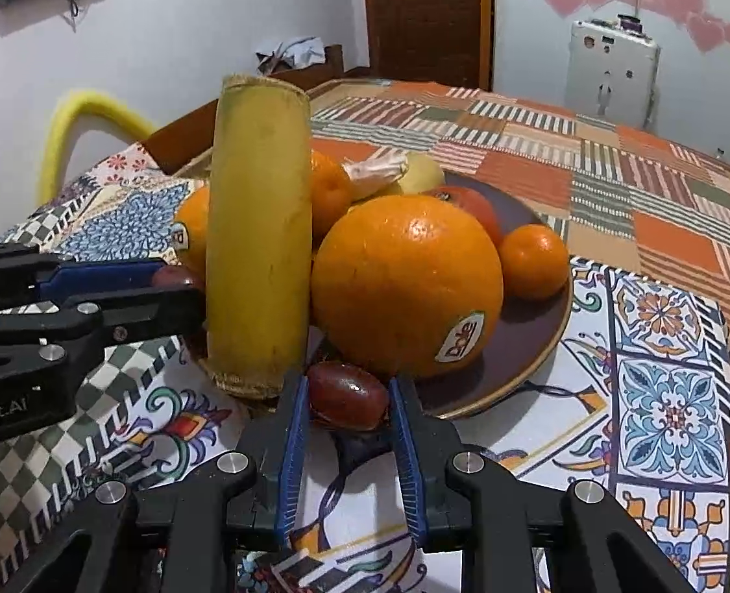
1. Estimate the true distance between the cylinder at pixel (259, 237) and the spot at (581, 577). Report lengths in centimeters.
12.1 cm.
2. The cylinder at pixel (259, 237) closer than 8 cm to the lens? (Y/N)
N.
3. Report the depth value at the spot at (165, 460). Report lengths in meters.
0.138 m.
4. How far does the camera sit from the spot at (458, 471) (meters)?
0.075 m.
